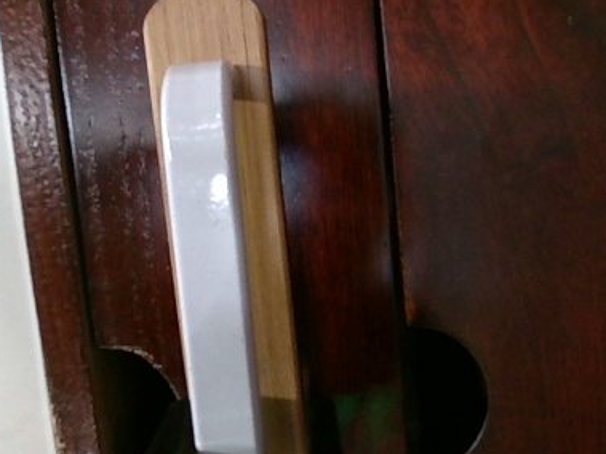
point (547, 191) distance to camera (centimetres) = 15
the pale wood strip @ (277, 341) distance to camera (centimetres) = 15
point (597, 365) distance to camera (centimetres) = 16
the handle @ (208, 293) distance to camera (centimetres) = 12
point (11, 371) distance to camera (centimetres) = 17
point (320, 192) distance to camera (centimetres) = 15
